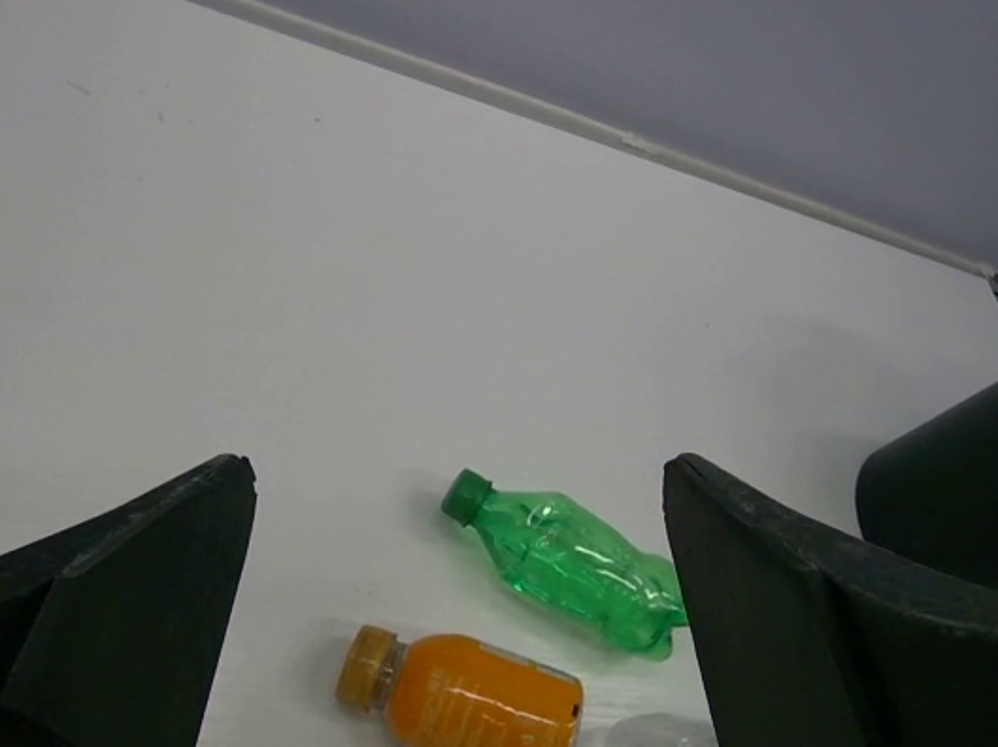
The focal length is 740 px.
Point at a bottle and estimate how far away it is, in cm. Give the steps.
Position in the image: (480, 712)
Edges: (344, 662), (572, 746)
Apparent size = sqrt((572 - 344)**2 + (746 - 662)**2) = 243 px
Physical size ~ 11.7 cm
Distance = focal length * physical size / apparent size = 740 * 11.7 / 243 = 35.6 cm
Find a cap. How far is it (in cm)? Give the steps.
Position in the image: (468, 491)
Edges: (452, 518), (479, 475)
Apparent size = sqrt((479 - 452)**2 + (518 - 475)**2) = 51 px
Physical size ~ 3.0 cm
Distance = focal length * physical size / apparent size = 740 * 3.0 / 51 = 43.5 cm
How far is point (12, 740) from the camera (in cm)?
7.4
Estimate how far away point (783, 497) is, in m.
0.578
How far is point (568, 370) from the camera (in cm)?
55.4
